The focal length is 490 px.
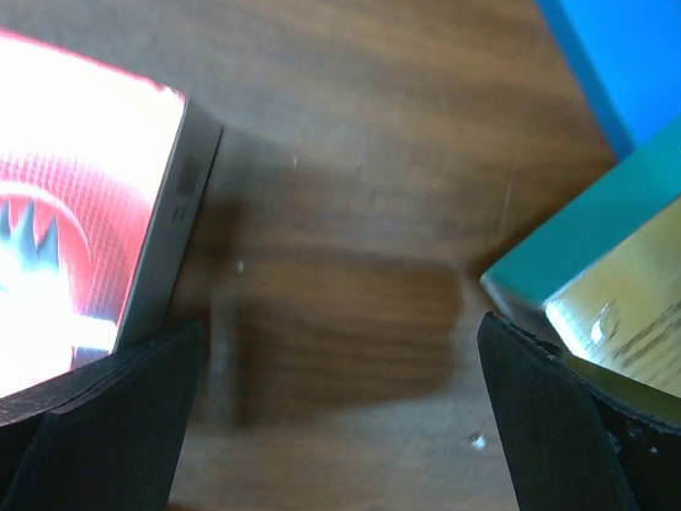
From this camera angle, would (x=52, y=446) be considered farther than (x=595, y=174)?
No

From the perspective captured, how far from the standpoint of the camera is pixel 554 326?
121mm

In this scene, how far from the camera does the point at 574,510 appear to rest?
87mm

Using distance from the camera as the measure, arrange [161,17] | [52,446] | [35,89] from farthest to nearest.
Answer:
[161,17] → [35,89] → [52,446]

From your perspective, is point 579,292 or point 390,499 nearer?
point 579,292

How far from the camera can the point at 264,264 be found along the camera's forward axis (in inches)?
6.13

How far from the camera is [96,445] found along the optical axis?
87 millimetres

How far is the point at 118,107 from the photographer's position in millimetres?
107

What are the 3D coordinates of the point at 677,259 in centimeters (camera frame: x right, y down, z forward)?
(8.6, 0.1, 12.2)

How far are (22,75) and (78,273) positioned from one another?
4.4 centimetres

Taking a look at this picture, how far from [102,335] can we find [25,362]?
0.062 ft

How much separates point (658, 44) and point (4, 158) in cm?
18.2

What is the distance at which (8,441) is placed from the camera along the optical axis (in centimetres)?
6.5

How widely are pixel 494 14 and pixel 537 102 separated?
0.031m

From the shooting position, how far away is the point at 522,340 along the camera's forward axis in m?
0.116

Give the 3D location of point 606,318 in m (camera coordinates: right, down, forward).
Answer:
(0.068, 0.016, 0.122)

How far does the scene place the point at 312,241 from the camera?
156 mm

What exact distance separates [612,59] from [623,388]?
0.109 m

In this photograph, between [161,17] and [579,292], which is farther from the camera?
[161,17]

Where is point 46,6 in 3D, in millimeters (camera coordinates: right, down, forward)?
(-85, -72, 140)

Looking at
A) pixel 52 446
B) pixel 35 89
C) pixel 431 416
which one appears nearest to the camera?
pixel 52 446

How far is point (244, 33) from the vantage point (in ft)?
0.480

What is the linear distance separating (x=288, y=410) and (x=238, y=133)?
0.302 feet
